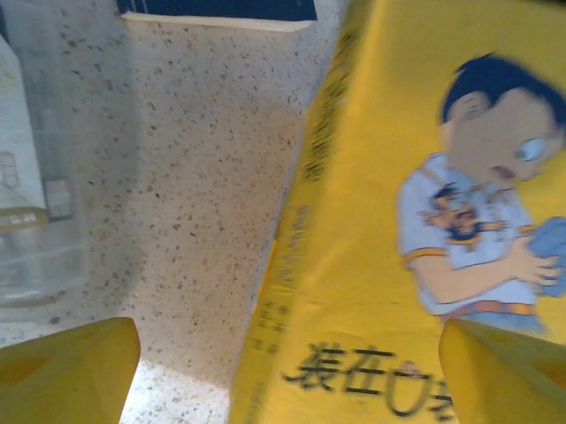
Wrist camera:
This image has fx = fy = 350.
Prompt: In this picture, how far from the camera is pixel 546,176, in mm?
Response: 123 mm

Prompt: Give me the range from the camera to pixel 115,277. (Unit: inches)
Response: 6.6 in

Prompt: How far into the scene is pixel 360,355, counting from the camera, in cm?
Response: 11.5 cm

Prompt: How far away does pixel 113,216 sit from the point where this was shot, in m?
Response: 0.166 m

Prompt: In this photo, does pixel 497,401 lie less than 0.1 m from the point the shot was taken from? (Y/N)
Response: Y

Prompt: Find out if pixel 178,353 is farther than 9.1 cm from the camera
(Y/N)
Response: Y

